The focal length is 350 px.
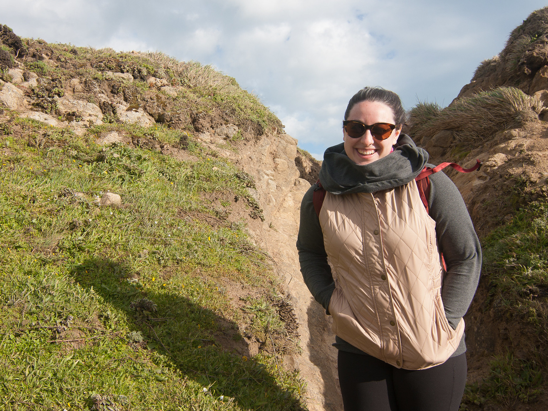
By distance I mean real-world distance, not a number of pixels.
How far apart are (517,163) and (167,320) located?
602cm

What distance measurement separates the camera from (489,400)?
319 cm

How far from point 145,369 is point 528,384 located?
133 inches

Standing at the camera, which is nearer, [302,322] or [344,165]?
[344,165]

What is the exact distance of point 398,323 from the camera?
1.65 m

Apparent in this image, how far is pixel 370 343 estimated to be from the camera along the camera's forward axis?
169 cm

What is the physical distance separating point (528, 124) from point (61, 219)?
839 cm

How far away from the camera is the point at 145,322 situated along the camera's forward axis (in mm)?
3296

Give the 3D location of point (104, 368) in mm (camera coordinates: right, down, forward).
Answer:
(-1366, 1315, 2816)

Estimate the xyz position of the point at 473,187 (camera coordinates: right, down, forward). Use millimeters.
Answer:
(3668, -328, 6225)

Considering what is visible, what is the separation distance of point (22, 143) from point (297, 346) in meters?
5.09

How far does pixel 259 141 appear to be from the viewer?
900 cm

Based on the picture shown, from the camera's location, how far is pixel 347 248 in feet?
5.85

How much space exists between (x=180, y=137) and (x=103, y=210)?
3033 millimetres

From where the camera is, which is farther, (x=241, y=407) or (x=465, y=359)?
(x=241, y=407)

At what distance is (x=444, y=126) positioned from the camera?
8868mm

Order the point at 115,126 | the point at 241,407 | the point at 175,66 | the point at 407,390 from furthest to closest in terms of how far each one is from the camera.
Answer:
the point at 175,66 → the point at 115,126 → the point at 241,407 → the point at 407,390

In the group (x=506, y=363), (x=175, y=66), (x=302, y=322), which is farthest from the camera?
(x=175, y=66)

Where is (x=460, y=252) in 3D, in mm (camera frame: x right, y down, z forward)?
(984, 248, 1789)

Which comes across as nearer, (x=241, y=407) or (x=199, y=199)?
(x=241, y=407)

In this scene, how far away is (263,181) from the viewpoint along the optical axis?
7.96 meters

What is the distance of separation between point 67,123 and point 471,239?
696cm

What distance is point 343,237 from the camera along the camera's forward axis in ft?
5.93
